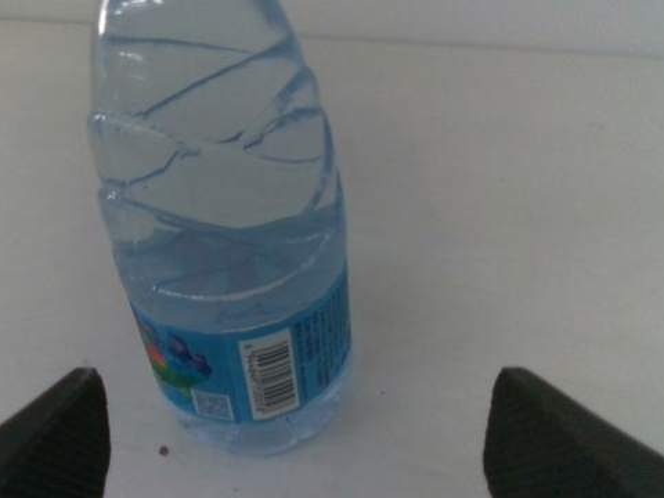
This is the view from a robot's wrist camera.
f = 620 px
TCP to the bottle along tool axis (mm): 44
